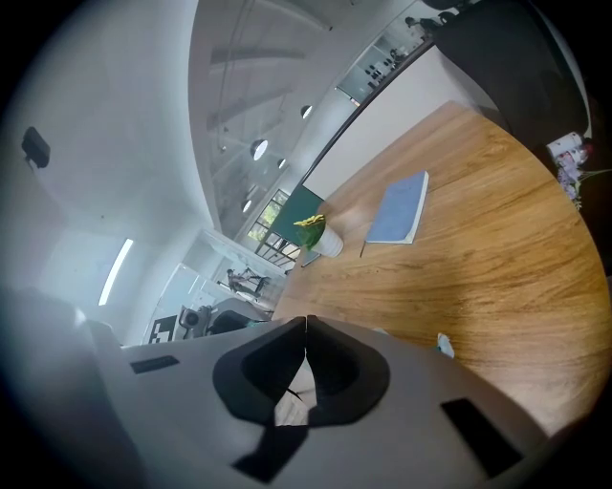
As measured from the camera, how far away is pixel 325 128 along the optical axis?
437.4 centimetres

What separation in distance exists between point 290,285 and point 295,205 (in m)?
0.728

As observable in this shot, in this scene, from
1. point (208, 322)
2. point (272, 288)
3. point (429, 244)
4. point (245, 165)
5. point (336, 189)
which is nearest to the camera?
point (208, 322)

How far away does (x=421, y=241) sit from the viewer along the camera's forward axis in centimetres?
24.5

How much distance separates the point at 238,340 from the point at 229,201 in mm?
5065

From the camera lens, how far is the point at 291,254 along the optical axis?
3.065m

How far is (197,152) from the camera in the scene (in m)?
1.191

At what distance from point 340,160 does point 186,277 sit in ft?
11.616

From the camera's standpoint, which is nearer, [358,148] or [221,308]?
[221,308]

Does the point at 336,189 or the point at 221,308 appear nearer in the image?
the point at 221,308

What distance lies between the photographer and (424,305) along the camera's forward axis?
185 millimetres

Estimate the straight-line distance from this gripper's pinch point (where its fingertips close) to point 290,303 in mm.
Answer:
583

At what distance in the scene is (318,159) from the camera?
31.89 inches

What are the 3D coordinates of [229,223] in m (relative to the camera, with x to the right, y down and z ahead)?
(-2.654, -0.765, 4.488)

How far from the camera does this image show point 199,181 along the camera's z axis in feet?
5.303

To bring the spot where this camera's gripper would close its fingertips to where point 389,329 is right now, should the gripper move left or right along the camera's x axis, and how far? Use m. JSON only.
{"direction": "right", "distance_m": 0.153}

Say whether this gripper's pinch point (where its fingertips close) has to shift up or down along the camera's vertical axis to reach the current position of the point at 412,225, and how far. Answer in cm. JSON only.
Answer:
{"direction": "up", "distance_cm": 9.5}

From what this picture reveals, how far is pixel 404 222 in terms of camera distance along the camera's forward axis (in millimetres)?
293

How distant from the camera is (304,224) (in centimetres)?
46.6

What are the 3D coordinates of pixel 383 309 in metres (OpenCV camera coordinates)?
(0.147, 0.125, 0.247)

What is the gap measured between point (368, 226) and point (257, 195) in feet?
18.216

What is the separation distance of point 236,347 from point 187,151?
6.577ft

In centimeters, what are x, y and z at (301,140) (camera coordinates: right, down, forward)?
(-24.3, -423.6, 507.2)

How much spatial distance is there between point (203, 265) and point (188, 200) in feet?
5.441

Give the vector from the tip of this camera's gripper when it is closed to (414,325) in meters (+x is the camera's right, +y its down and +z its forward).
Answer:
(0.177, 0.074, 0.075)

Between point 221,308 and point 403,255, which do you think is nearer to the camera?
point 221,308

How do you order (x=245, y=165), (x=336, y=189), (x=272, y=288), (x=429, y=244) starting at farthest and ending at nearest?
(x=245, y=165) → (x=272, y=288) → (x=336, y=189) → (x=429, y=244)
